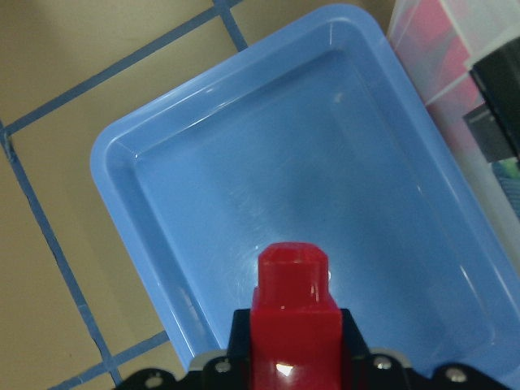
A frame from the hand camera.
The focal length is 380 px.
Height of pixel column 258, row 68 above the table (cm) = 2.2
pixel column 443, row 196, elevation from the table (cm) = 2.2
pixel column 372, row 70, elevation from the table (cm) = 2.1
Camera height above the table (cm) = 32.8
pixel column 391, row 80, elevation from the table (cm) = 3.3
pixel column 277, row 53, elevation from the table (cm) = 2.5
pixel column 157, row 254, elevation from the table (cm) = 2.0
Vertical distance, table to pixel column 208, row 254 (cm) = 0.0
